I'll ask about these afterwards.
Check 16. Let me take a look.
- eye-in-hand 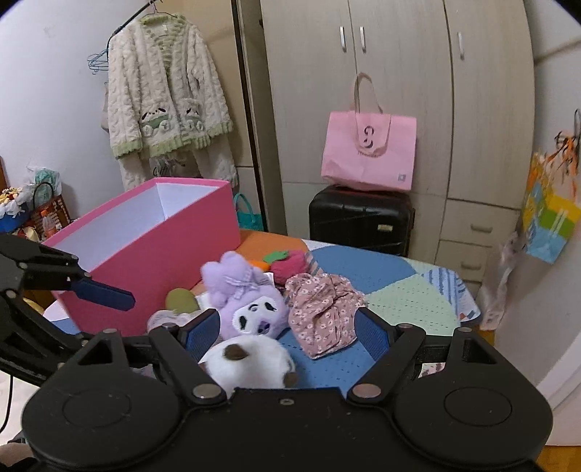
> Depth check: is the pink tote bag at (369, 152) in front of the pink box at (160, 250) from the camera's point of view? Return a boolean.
false
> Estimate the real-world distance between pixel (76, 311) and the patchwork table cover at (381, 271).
approximately 0.377 m
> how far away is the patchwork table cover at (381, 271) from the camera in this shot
approximately 0.358 m
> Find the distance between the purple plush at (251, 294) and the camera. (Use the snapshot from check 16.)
approximately 0.263 m
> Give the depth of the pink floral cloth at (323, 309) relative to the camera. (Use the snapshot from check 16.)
approximately 0.245 m
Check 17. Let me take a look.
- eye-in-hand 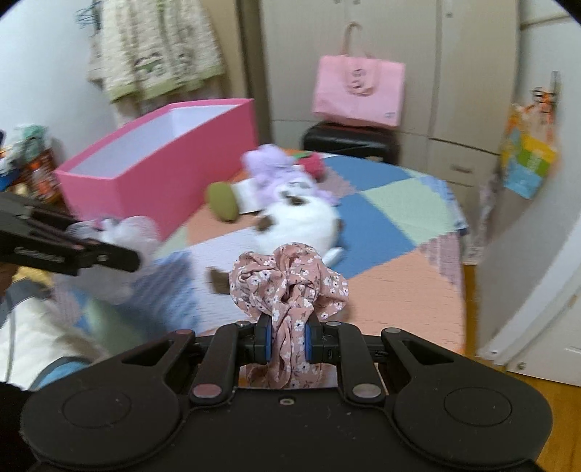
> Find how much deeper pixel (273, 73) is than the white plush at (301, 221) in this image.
approximately 0.742 m
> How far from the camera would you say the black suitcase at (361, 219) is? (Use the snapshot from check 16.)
approximately 0.856 m
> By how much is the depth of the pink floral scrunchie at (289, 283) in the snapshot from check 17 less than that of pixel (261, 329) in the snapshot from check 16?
0.126 m
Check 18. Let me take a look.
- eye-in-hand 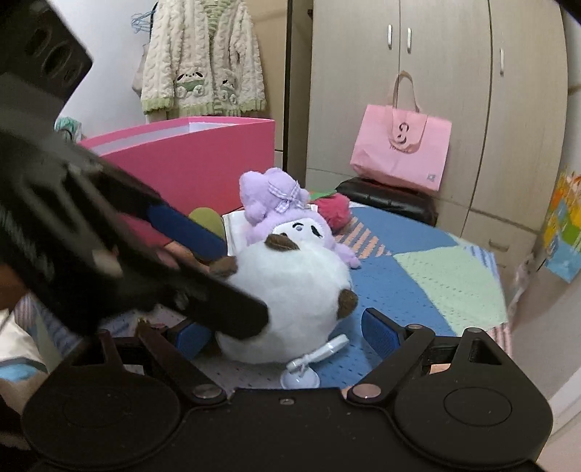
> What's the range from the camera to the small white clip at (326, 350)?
approximately 0.136 m
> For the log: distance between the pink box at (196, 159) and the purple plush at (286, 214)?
approximately 0.125 m
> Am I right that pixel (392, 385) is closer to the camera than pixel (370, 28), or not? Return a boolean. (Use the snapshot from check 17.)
true
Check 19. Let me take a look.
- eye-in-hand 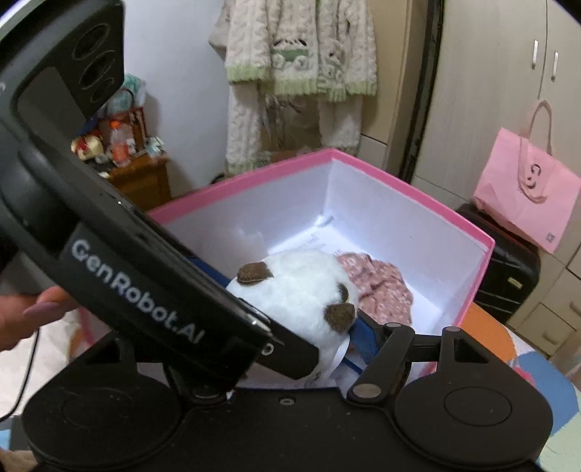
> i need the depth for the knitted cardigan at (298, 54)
approximately 0.669 m
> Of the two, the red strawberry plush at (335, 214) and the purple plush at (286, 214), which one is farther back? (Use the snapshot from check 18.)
the red strawberry plush
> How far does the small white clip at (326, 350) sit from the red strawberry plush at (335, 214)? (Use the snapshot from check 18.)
approximately 0.173 m
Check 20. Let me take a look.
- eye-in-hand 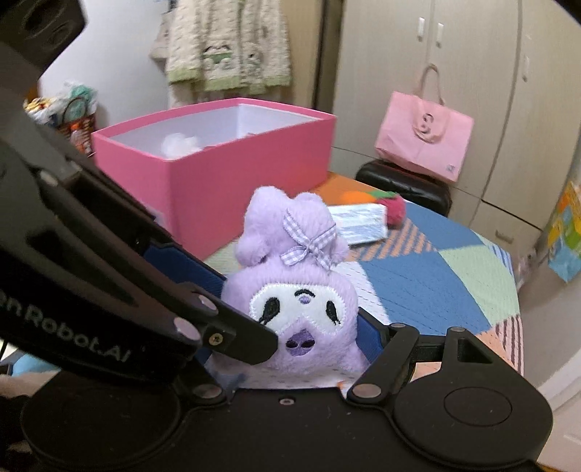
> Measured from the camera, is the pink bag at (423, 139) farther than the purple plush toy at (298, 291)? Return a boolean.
true
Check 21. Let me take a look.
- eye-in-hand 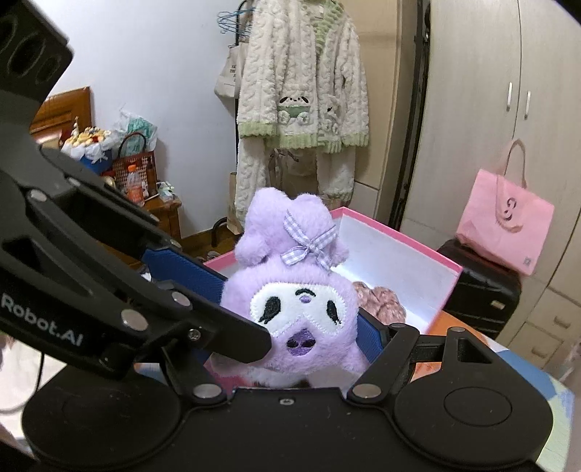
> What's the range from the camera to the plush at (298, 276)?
approximately 0.127 m
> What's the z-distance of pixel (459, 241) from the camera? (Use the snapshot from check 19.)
approximately 0.220 m
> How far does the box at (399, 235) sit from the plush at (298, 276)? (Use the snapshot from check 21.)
approximately 0.275 m
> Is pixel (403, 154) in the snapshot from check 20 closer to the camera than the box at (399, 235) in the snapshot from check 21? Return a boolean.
false
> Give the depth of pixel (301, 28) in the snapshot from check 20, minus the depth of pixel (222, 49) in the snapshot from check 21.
-0.174 m
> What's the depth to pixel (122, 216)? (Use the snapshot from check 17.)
approximately 0.253 m
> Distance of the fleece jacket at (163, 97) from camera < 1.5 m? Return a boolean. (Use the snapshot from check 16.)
true
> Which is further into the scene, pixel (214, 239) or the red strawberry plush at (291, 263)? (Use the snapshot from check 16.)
pixel (214, 239)
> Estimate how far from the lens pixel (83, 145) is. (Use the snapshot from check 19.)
approximately 0.772 m
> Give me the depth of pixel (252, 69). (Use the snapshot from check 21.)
approximately 0.736 m
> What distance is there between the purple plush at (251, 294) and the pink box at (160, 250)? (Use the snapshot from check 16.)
approximately 0.131 m
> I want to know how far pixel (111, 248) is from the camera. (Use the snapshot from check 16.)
approximately 0.422 m
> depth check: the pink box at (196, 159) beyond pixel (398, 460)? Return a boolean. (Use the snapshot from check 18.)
true
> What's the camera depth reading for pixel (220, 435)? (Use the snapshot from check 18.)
approximately 0.042 m
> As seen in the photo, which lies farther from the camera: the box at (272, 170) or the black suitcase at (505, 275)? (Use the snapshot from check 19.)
the black suitcase
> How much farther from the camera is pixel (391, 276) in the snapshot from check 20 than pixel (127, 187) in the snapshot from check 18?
0.130 m
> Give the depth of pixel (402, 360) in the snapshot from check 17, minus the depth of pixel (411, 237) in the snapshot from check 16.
-0.984 m
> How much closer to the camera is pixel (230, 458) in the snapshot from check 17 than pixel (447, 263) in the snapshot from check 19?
0.202 m
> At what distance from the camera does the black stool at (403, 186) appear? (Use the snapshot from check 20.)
approximately 0.833 m
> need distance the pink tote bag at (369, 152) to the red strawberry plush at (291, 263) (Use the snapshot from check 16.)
approximately 0.669 m
